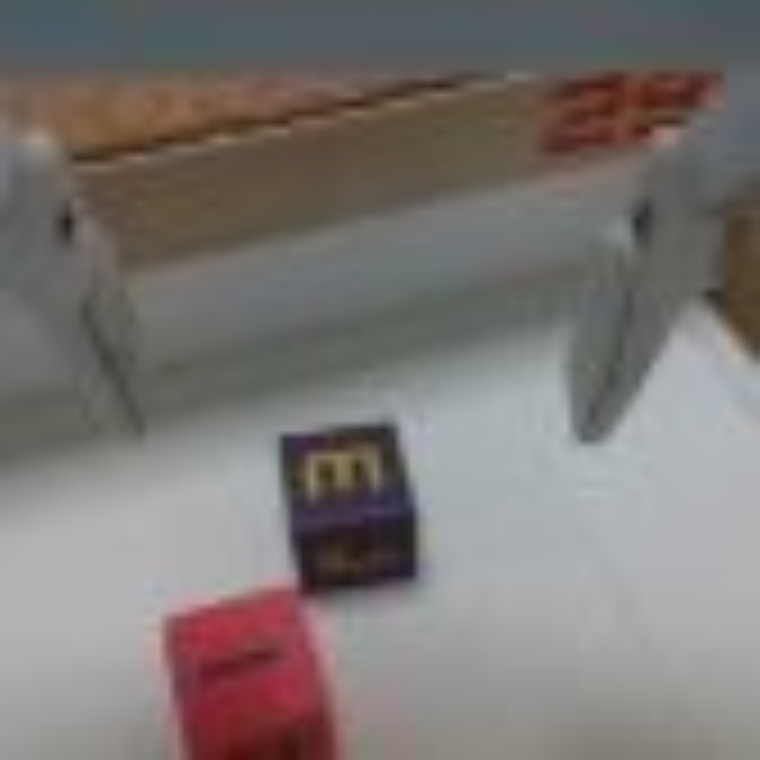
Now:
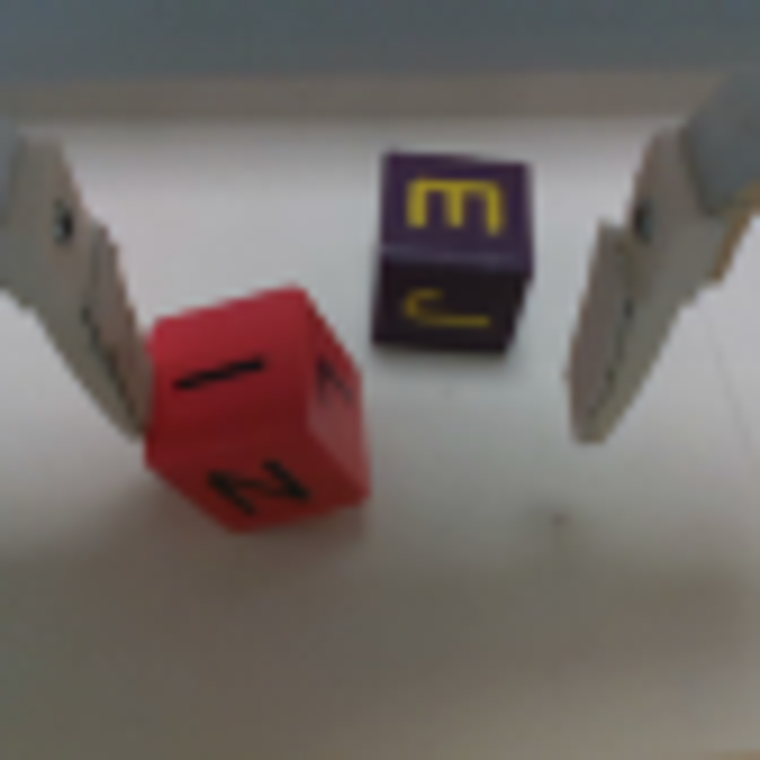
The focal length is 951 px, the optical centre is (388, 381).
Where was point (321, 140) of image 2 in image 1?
[223, 425]
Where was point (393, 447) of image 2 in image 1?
[339, 684]
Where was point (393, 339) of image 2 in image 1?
[318, 589]
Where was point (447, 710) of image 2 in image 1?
out of view
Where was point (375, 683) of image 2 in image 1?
out of view
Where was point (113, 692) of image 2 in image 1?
out of view
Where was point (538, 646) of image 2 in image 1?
out of view
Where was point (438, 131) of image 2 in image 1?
[318, 393]
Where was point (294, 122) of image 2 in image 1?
[197, 414]
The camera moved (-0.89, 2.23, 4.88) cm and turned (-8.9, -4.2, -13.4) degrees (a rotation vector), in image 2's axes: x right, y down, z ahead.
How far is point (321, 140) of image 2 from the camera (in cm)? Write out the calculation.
Same point in image 1: (223, 425)
Lens distortion: small
With the camera's turn undone = (223, 425) rotated by (8.9, 4.2, 13.4) degrees = (304, 247)
Disparity in y = 247 - 140 = 107 px
Pixels from centre = 247 - 381 = -134 px
Depth = (focal length * move down - pixels from centre * move ahead) / disparity = (951 * 2.23 - (-134) * 4.88) / 107 = (2120.73 - (-653.92)) / 107 = 2774.65 / 107 = 25.9 cm
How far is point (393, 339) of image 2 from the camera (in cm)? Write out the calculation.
Same point in image 1: (318, 589)
Lens distortion: small
With the camera's turn undone = (318, 589) rotated by (8.9, 4.2, 13.4) degrees = (360, 426)
Disparity in y = 426 - 339 = 87 px
Pixels from centre = 426 - 381 = 45 px
Depth = (focal length * move down - pixels from centre * move ahead) / disparity = (951 * 2.23 - 45 * 4.88) / 87 = (2120.73 - 219.6) / 87 = 1901.13 / 87 = 21.9 cm
